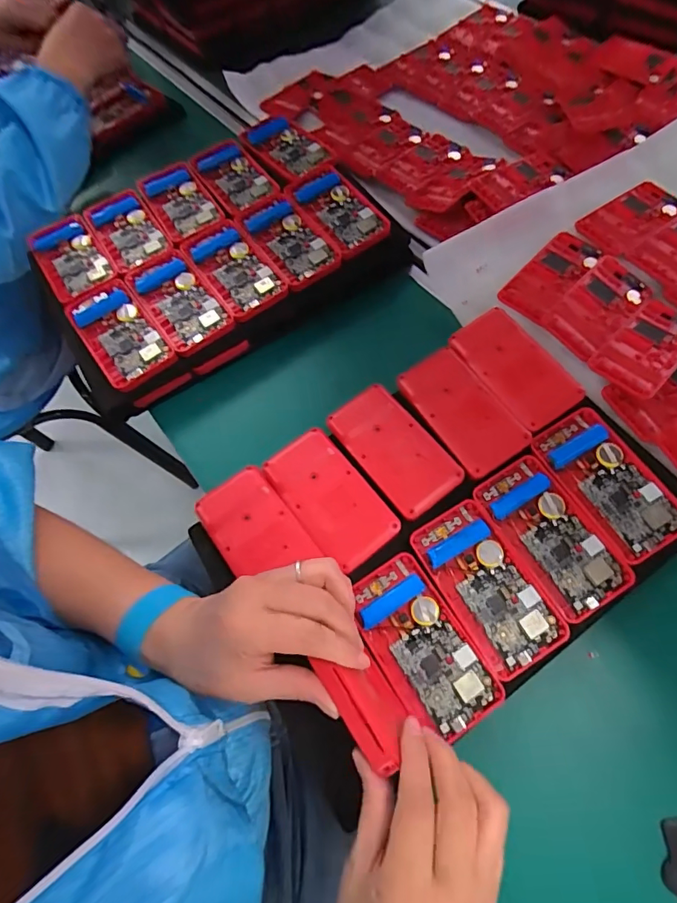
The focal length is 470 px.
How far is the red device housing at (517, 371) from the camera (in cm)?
41.4
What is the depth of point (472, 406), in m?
0.397
